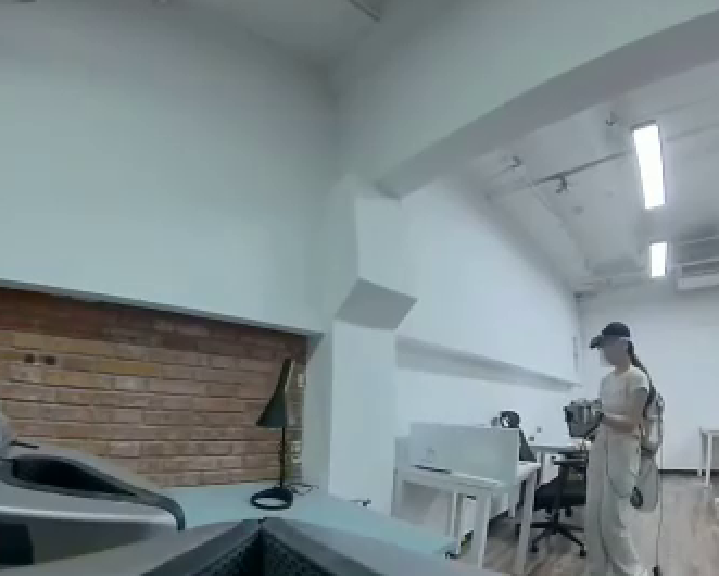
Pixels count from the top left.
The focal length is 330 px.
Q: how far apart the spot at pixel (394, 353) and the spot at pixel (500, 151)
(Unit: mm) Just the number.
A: 2060
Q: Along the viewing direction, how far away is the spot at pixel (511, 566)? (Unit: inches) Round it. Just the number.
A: 71
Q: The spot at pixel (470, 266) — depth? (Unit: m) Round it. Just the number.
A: 2.72
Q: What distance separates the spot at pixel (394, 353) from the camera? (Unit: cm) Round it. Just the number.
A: 165
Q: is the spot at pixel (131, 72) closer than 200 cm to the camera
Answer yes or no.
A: Yes
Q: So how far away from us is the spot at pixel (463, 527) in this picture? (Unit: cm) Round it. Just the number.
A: 218
